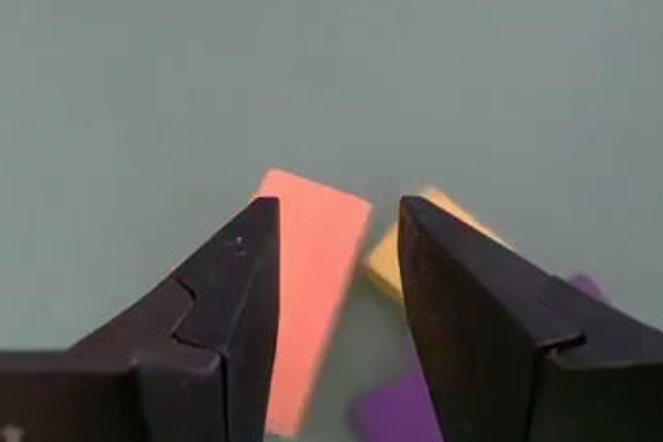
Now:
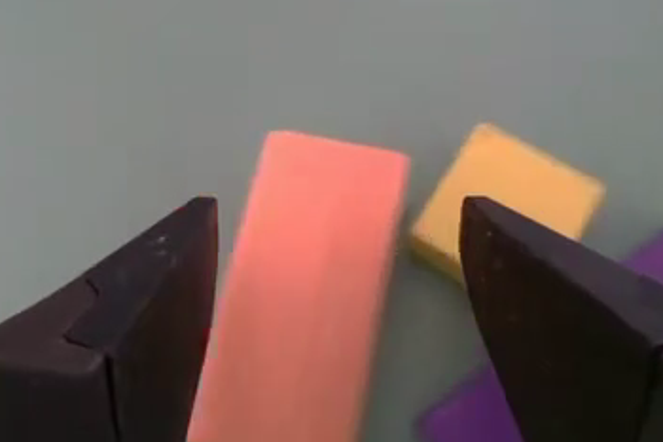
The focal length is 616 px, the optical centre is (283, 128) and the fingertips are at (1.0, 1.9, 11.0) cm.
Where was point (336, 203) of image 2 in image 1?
[313, 234]
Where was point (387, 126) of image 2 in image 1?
[354, 176]
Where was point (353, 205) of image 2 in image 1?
[325, 238]
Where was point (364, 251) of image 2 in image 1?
[331, 272]
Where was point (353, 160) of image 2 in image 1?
[329, 200]
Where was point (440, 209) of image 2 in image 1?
[388, 248]
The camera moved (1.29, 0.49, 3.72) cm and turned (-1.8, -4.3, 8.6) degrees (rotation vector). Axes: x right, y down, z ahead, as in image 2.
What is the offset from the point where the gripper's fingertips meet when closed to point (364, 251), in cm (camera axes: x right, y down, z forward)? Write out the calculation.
In image 1: (331, 272)
Lens distortion: small
With the camera's turn undone = (331, 272) rotated by (1.8, 4.3, -8.6) degrees = (397, 241)
Disparity in x = 397 - 364 = 33 px
Pixels from centre = 397 - 283 = 114 px
Depth = (focal length × move right - pixels from centre × move ahead) / disparity = (616 × 1.29 - 114 × 3.72) / 33 = (794.64 - 424.08) / 33 = 370.56 / 33 = 11.2 cm
Right of the camera = (x - centre x) × depth / focal length = (364 - 283) × 11.2 / 616 = 1.5 cm
Down from the camera = (y - centre y) × depth / focal length = (251 - 128) × 11.2 / 616 = 2.2 cm
Offset = (right, down, depth) - fingertips = (1.5, 2.2, 11.2) - (1.0, 1.9, 11.0) = (0.5, 0.3, 0.2) cm
Between the fingers? yes
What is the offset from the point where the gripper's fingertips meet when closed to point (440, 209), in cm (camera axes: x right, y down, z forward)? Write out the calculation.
In image 1: (388, 248)
Lens distortion: small, but there's too little parallax to triangulate reliably
Depth by eye ≈ 12.7 cm
Right of the camera = (x - centre x) × depth / focal length = (440 - 283) × 12.7 / 616 = 3.2 cm
Down from the camera = (y - centre y) × depth / focal length = (209 - 128) × 12.7 / 616 = 1.7 cm
Offset = (right, down, depth) - fingertips = (3.2, 1.7, 12.7) - (1.0, 1.9, 11.0) = (2.2, -0.2, 1.7) cm
Between the fingers? no
